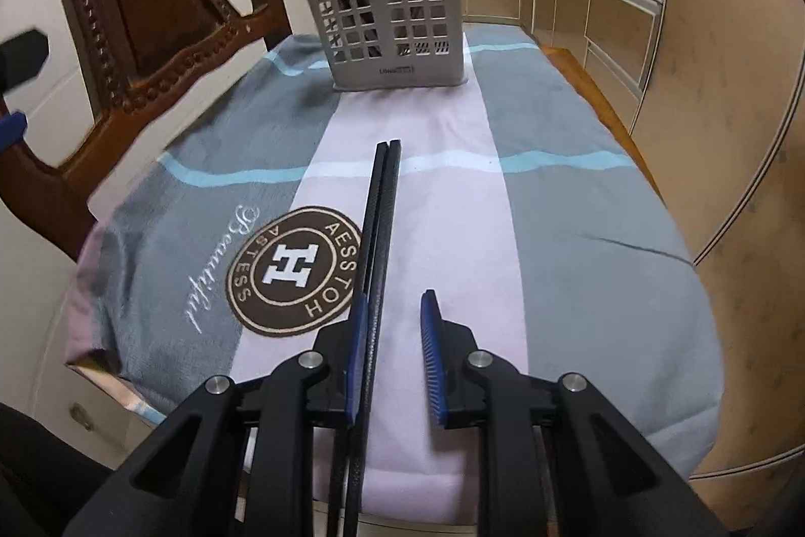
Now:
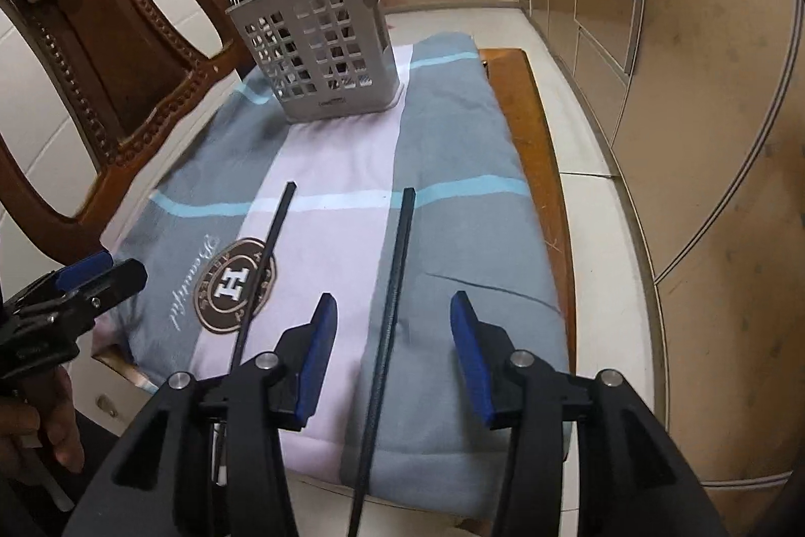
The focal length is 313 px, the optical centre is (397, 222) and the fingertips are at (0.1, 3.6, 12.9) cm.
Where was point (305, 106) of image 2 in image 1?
[362, 72]
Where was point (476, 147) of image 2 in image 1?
[572, 123]
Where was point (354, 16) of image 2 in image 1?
out of view
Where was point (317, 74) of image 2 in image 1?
[388, 35]
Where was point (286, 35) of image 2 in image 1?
out of view
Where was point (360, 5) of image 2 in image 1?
out of view
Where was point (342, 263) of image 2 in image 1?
[459, 225]
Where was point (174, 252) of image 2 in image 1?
[189, 228]
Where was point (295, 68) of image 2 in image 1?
[362, 25]
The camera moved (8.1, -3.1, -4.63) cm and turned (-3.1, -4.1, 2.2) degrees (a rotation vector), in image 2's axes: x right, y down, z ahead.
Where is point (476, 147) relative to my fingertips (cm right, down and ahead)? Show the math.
Match in image 1: (572, 123)
Lens distortion: too large to triangulate
Estimated depth ≈ 22.8 cm
Right of the camera ≈ 6.0 cm
Down from the camera ≈ -5.7 cm
From the fingertips = (right, down, depth) − fingertips = (6.0, -5.7, 22.8) − (0.1, 3.6, 12.9) = (5.9, -9.3, 9.9) cm
Between the fingers? no
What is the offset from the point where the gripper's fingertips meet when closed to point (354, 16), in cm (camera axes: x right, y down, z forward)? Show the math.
Match in image 1: out of view, so can't triangulate
Estimated depth ≈ 22.4 cm
Right of the camera ≈ -3.6 cm
Down from the camera ≈ -17.6 cm
From the fingertips = (right, down, depth) − fingertips = (-3.6, -17.6, 22.4) − (0.1, 3.6, 12.9) = (-3.7, -21.2, 9.5) cm
Between the fingers? no
